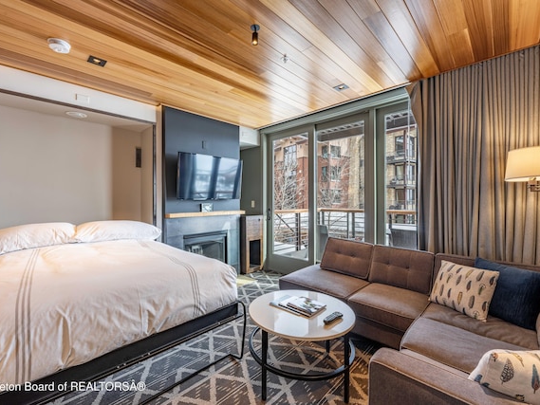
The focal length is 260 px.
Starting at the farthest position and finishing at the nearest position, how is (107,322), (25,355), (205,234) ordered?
(205,234)
(107,322)
(25,355)

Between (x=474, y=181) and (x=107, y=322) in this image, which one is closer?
(x=107, y=322)

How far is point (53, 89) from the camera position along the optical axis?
2660mm

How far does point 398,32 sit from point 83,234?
11.2 feet

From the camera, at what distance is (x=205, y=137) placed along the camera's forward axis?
3.95 meters

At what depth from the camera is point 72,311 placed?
1.32m

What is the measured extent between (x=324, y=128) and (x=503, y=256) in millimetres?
2597

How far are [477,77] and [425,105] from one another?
17.8 inches

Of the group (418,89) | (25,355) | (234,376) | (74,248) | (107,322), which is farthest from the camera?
(418,89)

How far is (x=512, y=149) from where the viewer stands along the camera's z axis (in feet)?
7.74

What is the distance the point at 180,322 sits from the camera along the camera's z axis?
1768 mm

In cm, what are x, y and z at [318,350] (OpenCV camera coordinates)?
(42, 130, 230)

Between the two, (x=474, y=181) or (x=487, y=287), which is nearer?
(x=487, y=287)

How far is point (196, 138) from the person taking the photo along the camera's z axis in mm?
3838

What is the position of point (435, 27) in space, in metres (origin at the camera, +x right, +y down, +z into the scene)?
(1.20, -1.29, 1.96)

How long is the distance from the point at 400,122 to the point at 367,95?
527mm

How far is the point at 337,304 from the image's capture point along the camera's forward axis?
2048mm

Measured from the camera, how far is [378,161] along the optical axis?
3.38m

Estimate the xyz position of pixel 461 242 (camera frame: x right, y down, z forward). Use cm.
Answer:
(185, 39, 261)

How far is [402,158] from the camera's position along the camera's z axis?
10.4 feet

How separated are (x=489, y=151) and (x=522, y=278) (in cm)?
116

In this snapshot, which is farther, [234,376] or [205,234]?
[205,234]

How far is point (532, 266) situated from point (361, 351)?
4.85ft
